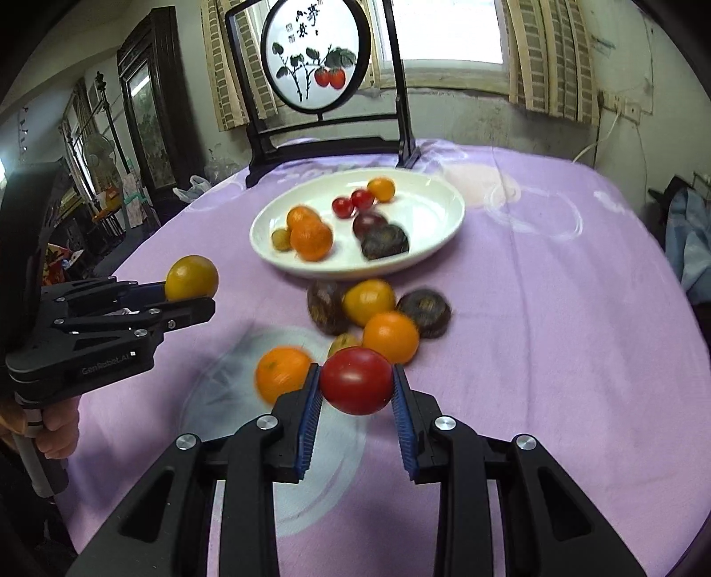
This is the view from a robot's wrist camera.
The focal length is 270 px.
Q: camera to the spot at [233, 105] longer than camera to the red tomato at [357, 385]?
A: yep
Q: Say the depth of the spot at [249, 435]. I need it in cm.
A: about 6.8 cm
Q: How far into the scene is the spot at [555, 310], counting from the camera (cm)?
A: about 19.7 cm
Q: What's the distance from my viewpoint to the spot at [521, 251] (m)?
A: about 0.254 m
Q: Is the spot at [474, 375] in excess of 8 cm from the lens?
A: yep
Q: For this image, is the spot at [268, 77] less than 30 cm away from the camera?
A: nope
